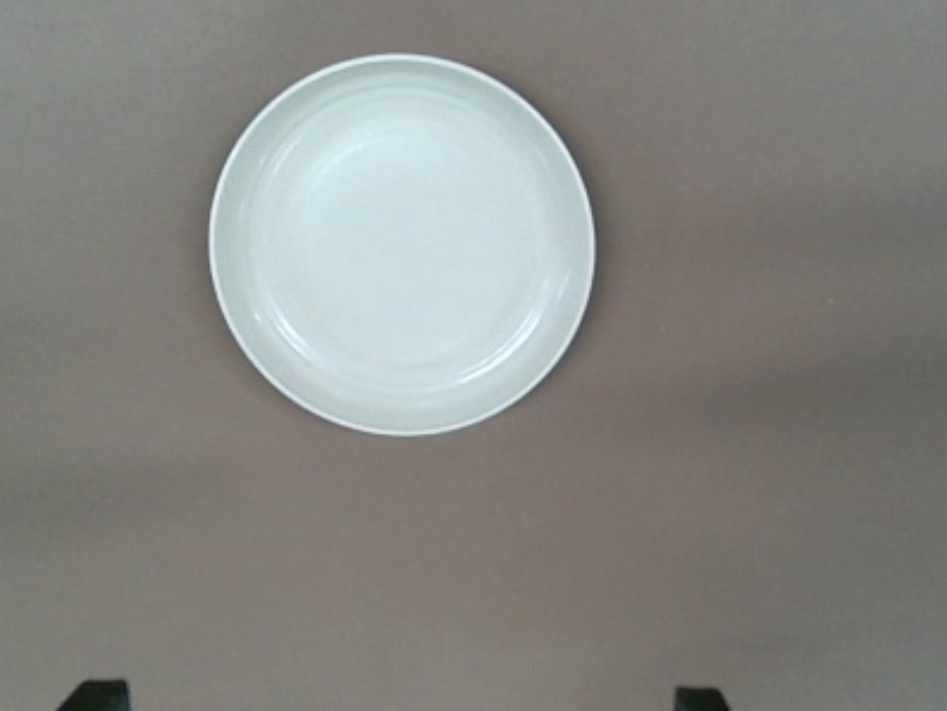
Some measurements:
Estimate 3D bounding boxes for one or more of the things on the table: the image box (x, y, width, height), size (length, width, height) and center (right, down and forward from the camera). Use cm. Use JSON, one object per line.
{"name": "white plate", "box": [210, 55, 384, 379], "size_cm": [19.3, 19.1, 1.9], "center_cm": [-3.7, -5.4, 49.0]}

